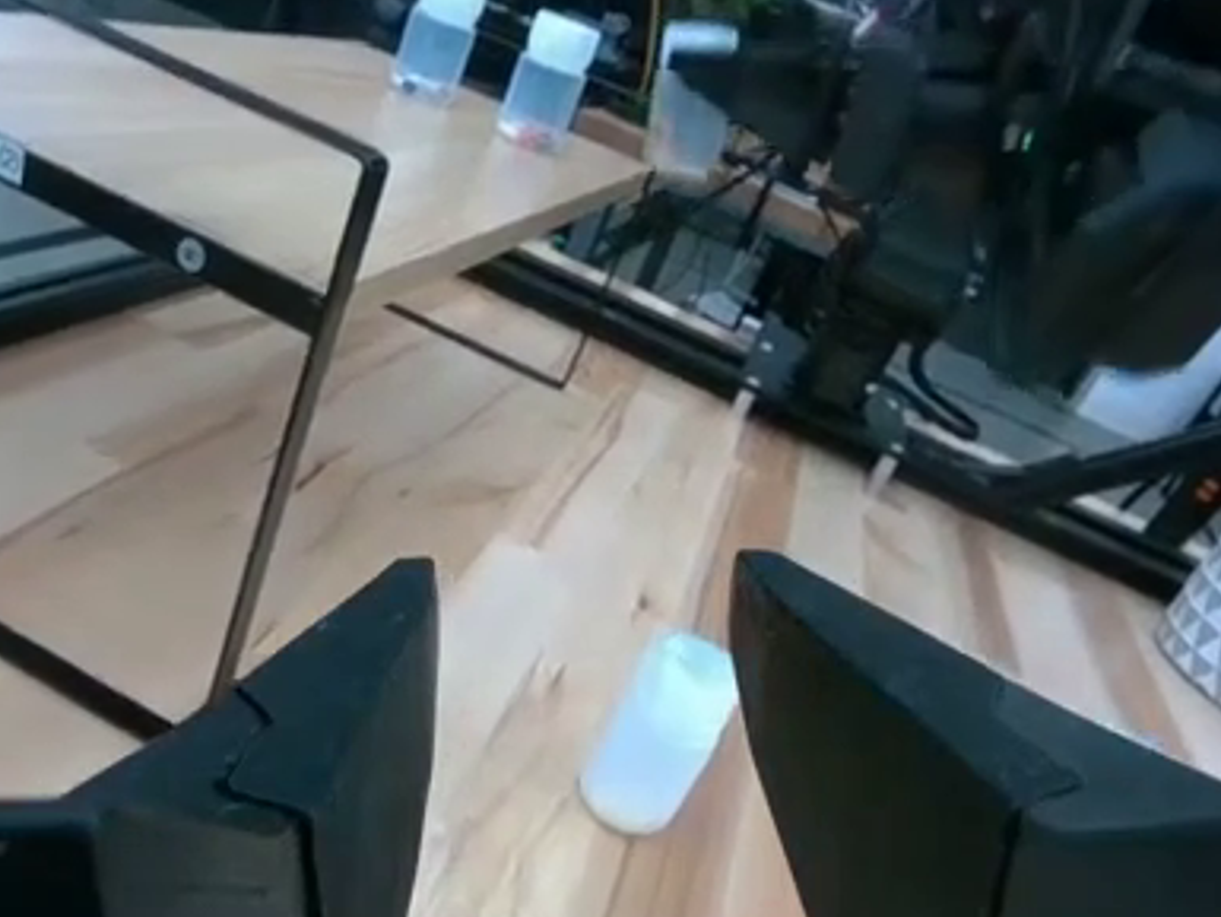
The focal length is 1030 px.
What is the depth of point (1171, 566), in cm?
70.9
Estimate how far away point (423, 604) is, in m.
0.092
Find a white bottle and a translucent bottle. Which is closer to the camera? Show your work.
White bottle: pixel (664, 728), depth: about 31.3 cm
Translucent bottle: pixel (432, 52), depth: about 52.7 cm
Compare the depths: 31.3 < 52.7
Closer: white bottle
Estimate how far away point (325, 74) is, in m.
0.485
